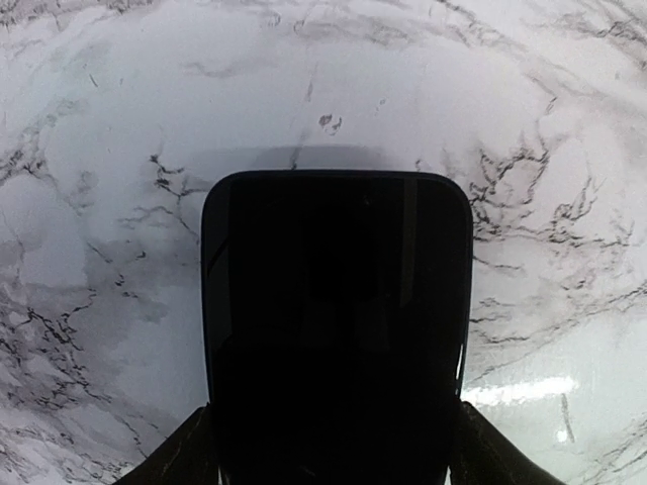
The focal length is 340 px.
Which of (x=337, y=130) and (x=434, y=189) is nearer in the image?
(x=434, y=189)

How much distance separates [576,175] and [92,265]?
0.631 ft

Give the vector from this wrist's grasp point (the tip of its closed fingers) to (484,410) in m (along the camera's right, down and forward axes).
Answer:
(0.056, 0.006, 0.015)

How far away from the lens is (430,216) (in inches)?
3.41

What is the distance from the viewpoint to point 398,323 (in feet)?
0.287

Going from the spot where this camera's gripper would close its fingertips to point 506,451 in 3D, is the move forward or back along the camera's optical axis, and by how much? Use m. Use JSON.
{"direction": "back", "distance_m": 0.031}

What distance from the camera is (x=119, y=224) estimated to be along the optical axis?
0.110 metres

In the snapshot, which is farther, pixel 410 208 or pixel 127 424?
pixel 127 424

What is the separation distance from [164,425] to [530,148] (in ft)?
0.572

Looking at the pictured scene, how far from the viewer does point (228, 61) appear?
0.362 ft

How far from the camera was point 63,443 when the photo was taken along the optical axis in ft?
0.358

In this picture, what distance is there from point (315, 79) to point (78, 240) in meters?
0.110

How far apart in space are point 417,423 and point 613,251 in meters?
0.107

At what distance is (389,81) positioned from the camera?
0.110 meters

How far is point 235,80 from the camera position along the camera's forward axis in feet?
0.362

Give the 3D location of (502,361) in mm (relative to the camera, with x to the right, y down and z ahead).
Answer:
(62, 40, 108)

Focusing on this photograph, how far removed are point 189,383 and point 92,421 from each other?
0.058m

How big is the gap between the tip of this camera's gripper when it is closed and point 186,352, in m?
0.056

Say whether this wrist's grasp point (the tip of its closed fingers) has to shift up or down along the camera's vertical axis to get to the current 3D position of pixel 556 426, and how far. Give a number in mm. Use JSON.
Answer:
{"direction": "down", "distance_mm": 20}

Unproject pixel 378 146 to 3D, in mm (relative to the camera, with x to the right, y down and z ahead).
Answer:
(16, -34, 110)

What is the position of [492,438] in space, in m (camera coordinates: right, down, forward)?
(0.040, 0.046, 0.068)

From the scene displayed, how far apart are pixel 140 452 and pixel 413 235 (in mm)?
134

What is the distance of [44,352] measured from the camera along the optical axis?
0.110m

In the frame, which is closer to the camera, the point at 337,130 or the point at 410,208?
the point at 410,208

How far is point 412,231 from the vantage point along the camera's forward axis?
0.087 metres
